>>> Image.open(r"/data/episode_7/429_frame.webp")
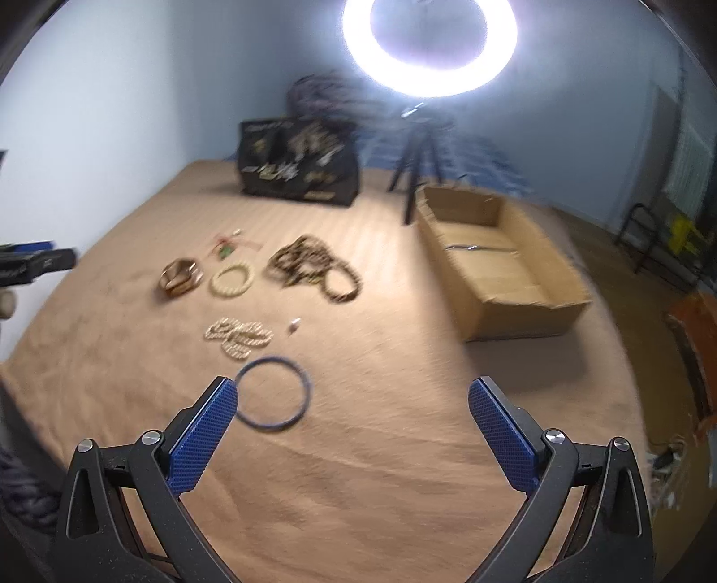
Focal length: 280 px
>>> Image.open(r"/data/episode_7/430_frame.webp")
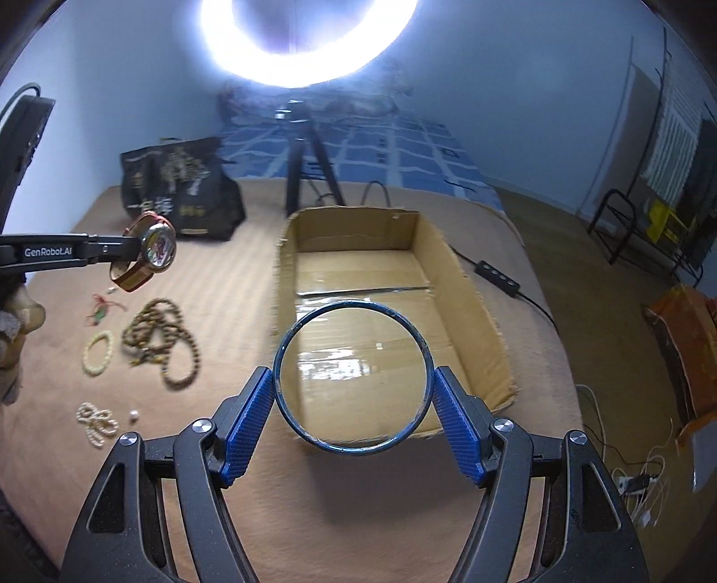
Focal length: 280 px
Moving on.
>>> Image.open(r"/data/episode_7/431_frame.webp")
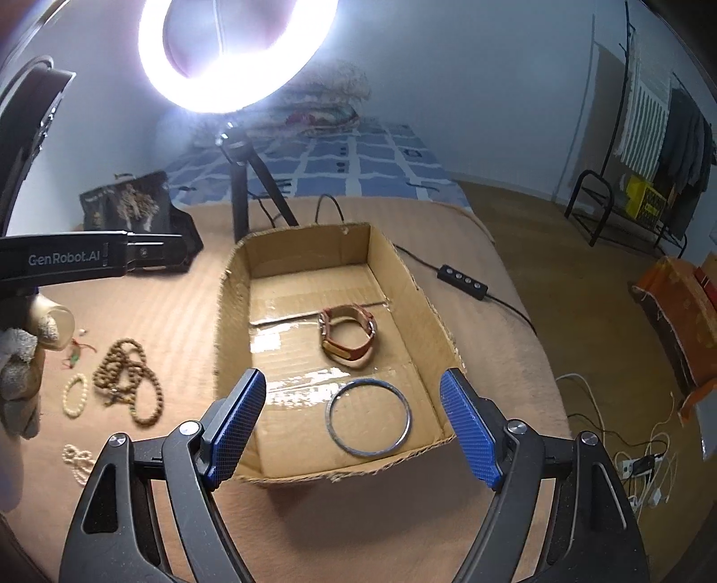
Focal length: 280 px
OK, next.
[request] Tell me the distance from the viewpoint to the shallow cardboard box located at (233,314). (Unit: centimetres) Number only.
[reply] 24.7
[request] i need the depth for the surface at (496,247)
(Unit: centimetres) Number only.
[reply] 103.4
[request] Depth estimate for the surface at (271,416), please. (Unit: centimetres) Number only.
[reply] 21.4
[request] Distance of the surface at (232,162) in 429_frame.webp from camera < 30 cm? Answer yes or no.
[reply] no
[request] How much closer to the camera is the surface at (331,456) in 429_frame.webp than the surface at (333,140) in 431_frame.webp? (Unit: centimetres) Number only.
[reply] 68.6
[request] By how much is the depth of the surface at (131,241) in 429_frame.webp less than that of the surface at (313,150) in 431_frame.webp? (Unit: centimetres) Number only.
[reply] 40.7
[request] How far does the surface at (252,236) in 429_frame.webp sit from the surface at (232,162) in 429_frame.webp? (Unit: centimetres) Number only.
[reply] 40.0
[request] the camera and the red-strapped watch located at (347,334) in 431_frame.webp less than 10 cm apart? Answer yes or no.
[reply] no
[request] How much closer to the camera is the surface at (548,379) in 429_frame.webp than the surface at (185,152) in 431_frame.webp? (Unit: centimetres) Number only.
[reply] 66.8
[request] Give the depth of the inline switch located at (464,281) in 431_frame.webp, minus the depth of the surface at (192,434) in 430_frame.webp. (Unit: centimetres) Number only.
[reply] 26.8
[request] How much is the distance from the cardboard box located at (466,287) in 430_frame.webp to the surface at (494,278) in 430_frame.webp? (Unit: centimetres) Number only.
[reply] 12.0
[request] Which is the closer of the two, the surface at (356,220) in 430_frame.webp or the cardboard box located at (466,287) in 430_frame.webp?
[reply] cardboard box located at (466,287) in 430_frame.webp
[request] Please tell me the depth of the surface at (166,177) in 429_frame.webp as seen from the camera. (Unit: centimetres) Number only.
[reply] 55.1
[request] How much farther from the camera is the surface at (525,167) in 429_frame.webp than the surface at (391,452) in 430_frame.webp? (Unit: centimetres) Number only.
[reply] 115.3
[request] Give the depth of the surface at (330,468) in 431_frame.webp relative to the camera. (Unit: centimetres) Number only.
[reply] 18.4
